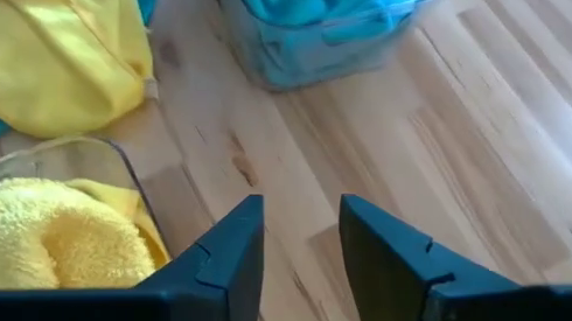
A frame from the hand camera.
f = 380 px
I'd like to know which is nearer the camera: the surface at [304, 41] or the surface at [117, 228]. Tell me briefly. The surface at [117, 228] is closest.
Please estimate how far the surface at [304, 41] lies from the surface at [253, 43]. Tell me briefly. 59 millimeters or so.
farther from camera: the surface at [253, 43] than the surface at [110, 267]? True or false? true
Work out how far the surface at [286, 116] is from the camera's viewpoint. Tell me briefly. 337 millimeters, roughly.
